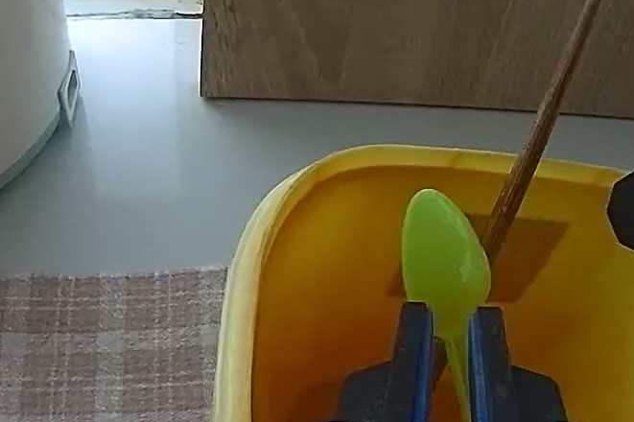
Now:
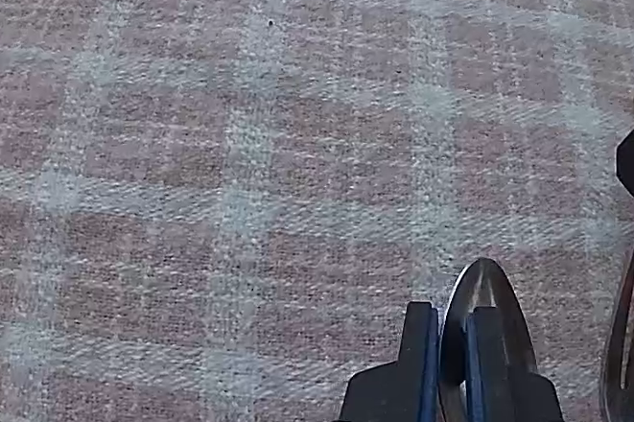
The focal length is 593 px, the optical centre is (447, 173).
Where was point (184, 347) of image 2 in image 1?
out of view
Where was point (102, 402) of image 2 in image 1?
out of view
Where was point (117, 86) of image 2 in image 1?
out of view
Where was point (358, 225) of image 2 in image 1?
out of view
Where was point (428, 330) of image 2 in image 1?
on the gripper
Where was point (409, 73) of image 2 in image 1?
out of view
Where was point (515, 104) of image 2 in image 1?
out of view
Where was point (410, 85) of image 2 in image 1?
out of view
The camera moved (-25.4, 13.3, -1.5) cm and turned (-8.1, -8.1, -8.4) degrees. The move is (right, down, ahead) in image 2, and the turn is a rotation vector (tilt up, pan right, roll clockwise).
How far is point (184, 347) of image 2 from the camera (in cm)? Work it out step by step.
Same point in image 1: out of view, so can't triangulate
Depth by eye: about 11.7 cm
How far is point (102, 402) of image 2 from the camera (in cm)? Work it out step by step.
Same point in image 1: out of view, so can't triangulate
Depth by eye: about 10.6 cm
